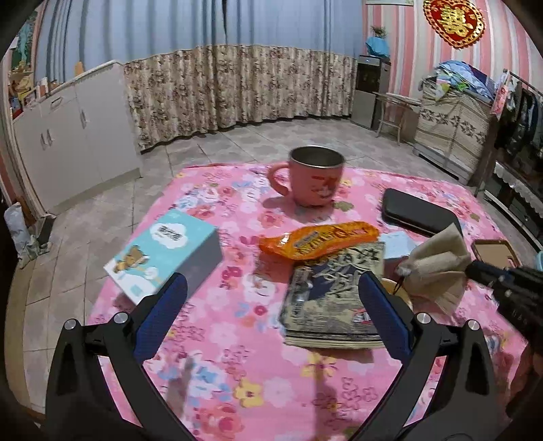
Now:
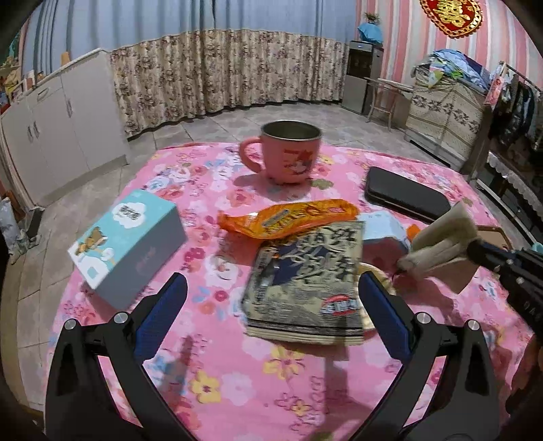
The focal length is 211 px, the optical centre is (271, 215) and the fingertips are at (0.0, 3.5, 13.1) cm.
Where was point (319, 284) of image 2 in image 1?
[350, 298]
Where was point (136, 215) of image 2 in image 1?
[177, 236]
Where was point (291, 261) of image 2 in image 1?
[324, 279]
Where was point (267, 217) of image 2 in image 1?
[298, 238]
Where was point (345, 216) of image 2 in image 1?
[368, 238]
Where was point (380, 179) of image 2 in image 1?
[395, 201]
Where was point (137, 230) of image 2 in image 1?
[181, 251]
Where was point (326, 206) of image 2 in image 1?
[351, 228]
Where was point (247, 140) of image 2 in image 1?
[277, 165]
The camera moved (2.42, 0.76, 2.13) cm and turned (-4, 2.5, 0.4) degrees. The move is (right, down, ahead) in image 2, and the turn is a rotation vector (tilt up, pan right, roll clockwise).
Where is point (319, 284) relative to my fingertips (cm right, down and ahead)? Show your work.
In image 1: (350, 298)
Lens distortion: too large to triangulate
Estimated depth ≈ 14.3 cm
Right of the camera ≈ 3.5 cm
Down from the camera ≈ 5.0 cm
Offset = (right, down, depth) − fingertips = (3.5, 5.0, 14.3) − (0.0, 3.5, 13.1) = (3.5, 1.5, 1.2) cm
Between the fingers? maybe
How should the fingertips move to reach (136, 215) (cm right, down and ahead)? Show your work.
In image 1: (177, 236)
Lens distortion: too large to triangulate
Estimated depth ≈ 16.2 cm
Right of the camera ≈ -12.2 cm
Down from the camera ≈ -0.1 cm
Offset = (right, down, depth) − fingertips = (-12.2, -0.1, 16.2) − (0.0, 3.5, 13.1) = (-12.2, -3.6, 3.1) cm
Between the fingers? no
